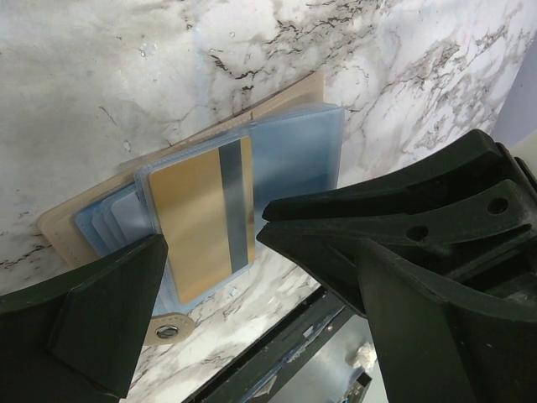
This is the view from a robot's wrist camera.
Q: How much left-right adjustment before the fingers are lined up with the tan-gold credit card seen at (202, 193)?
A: Left 0.025 m.
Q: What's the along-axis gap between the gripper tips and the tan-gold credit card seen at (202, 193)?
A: 0.022 m.
